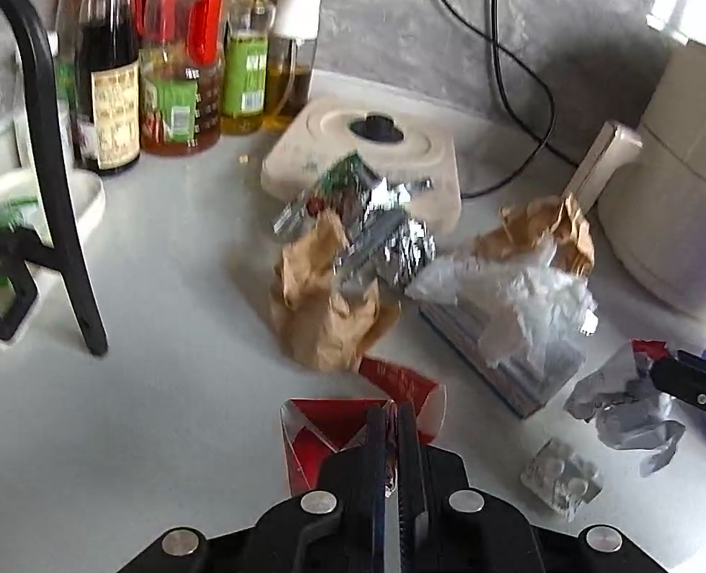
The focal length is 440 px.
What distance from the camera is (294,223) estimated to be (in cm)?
30.9

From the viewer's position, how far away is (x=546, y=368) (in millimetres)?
251

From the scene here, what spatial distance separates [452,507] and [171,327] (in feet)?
0.71

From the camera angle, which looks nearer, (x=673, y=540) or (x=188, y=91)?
(x=673, y=540)

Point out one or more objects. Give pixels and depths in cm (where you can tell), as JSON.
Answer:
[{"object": "blister pack", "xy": [559, 478], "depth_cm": 20.3}, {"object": "red paper carton", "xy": [340, 427], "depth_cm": 14.2}, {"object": "black wire rack", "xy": [51, 161]}]

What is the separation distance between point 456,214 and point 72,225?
11.08 inches

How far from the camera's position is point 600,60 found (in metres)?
0.42

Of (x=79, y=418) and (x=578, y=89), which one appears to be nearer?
(x=79, y=418)

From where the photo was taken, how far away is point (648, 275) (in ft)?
1.21

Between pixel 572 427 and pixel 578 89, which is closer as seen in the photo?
pixel 572 427

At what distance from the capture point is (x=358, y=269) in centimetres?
29.0

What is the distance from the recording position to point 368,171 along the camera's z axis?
0.28 m

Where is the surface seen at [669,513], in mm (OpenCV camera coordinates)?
(203, 146, 204)

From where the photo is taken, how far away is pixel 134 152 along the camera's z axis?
361 mm

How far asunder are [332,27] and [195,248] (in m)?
0.33

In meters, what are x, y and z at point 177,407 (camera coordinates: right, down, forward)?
(-0.093, 0.062, 0.215)

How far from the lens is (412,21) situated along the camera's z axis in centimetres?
44.3

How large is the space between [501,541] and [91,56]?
0.40m
